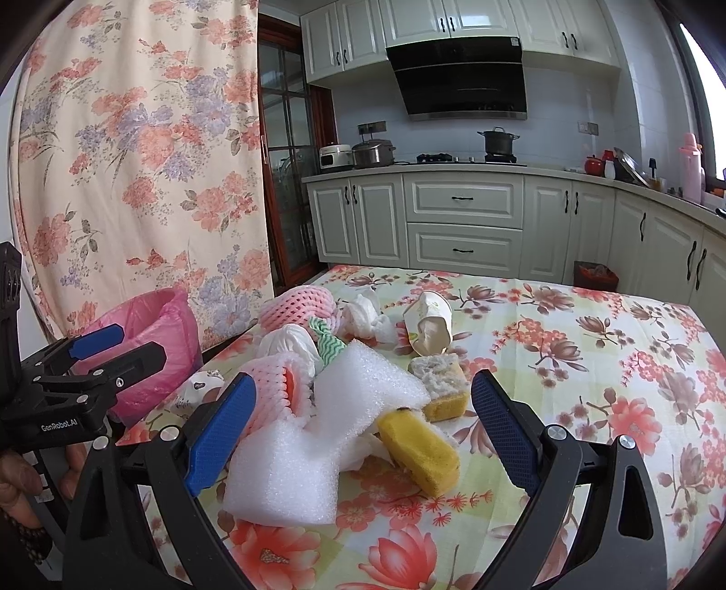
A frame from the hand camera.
<question>Not the pixel distance, the real one: how far is pixel column 241, row 110 from the table near column 590, row 345? I need it in centimeters. Just the number.</question>
<answer>92.8</answer>
<question>What distance is pixel column 496, row 430 from the camera at? I need it in centimeters. Just the number.</question>
<answer>8.5</answer>
<question>what depth is the table near column 590, row 345 at
I need it in centimeters. Just the number.</question>
<answer>26.9</answer>
<question>Identify the one closer to the camera: pixel column 574, row 174 or pixel column 424, row 279.</question>
<answer>pixel column 424, row 279</answer>
<question>Of pixel column 518, row 448 and pixel column 365, row 68, which has the smaller depth?</question>
<answer>pixel column 518, row 448</answer>
<question>How far into the scene is pixel column 241, row 110, counting from the camera? I need it in centimeters. Just the number.</question>
<answer>59.7</answer>
